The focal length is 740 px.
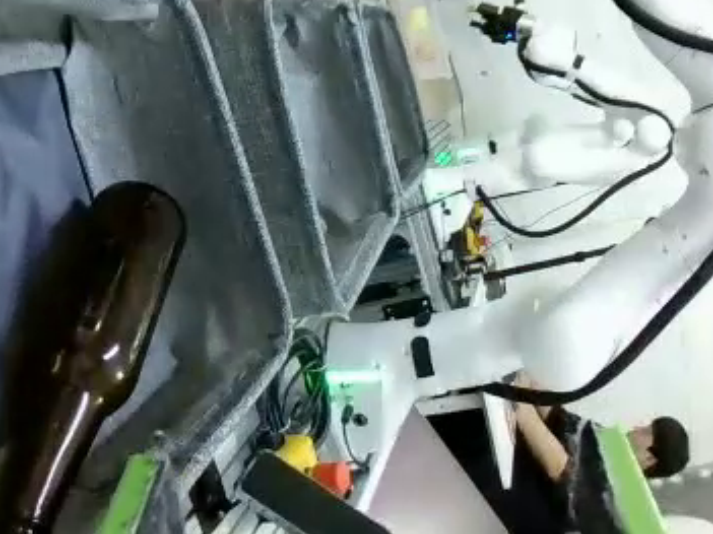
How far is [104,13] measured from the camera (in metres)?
0.35

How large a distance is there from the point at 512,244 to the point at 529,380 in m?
2.19

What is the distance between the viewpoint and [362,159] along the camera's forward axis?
0.73 m

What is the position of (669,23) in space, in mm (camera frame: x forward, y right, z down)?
(811, 387, -290)

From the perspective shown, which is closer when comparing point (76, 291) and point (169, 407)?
point (76, 291)

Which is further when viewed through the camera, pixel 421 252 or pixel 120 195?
pixel 421 252

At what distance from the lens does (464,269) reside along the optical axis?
8.240ft

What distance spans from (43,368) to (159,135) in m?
0.16

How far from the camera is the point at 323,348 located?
3.388 feet

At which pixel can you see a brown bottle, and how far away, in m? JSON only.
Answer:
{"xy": [84, 352], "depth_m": 0.314}

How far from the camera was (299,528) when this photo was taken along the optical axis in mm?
665

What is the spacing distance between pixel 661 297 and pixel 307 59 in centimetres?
54.7

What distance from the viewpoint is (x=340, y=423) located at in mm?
1031

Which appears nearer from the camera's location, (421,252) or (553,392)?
(553,392)

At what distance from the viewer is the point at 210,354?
0.43 metres

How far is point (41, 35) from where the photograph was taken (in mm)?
351

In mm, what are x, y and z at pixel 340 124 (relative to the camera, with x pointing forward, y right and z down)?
(722, -14, -141)

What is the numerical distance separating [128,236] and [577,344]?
0.71m
